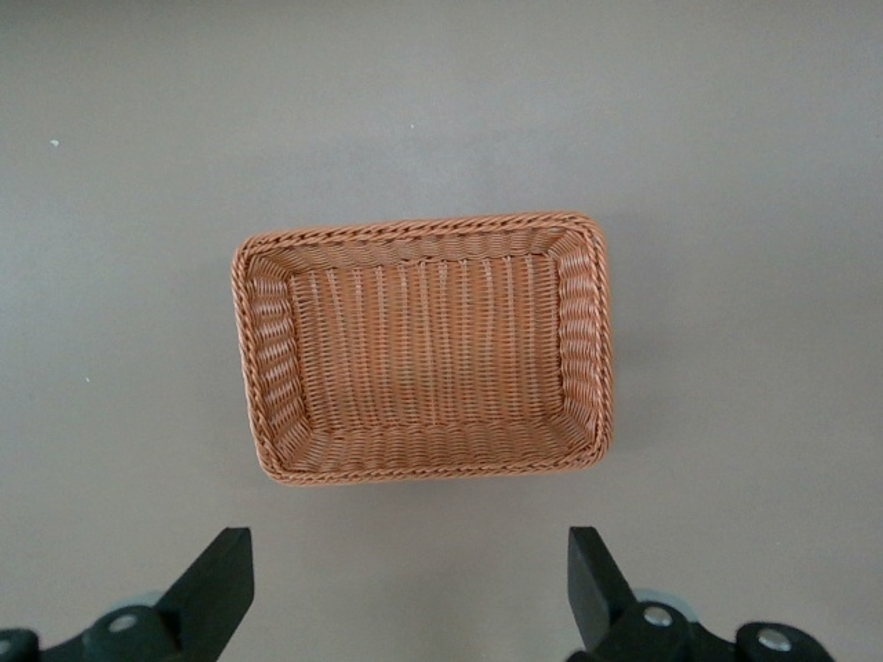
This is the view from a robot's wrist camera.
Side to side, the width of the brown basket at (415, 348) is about 24 cm.
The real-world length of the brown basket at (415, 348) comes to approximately 34 cm.
